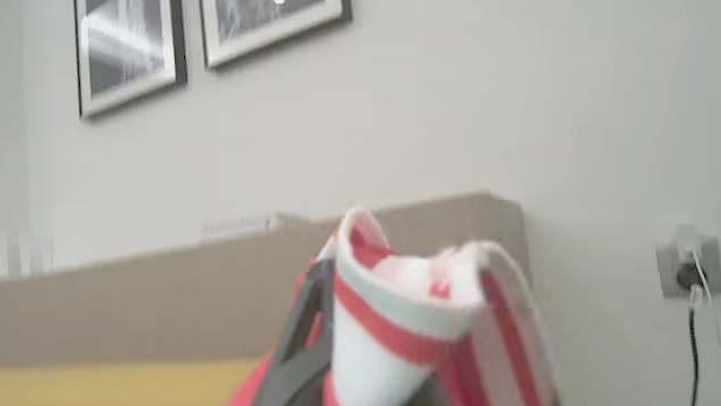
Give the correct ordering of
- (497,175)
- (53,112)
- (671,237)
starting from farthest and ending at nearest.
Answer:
(53,112), (497,175), (671,237)

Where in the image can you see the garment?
[414, 311]

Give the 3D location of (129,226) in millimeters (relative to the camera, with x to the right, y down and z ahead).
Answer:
(-643, 64, 1510)

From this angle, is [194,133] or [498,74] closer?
[498,74]

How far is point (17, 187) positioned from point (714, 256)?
1.86 meters

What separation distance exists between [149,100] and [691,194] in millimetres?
1310

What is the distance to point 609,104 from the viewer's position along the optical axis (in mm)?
975

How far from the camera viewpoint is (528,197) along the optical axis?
3.347 feet

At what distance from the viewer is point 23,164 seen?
1.75 metres

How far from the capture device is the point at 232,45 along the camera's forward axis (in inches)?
53.85

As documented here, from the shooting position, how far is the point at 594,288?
0.94 meters

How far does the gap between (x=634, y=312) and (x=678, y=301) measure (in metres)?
0.07

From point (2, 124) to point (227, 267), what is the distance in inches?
47.64

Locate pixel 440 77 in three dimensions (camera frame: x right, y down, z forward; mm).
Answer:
(160, -253, 1133)

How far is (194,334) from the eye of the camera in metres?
1.03

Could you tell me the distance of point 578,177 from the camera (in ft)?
3.23

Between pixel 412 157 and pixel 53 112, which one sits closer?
pixel 412 157

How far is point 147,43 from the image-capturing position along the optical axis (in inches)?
59.60
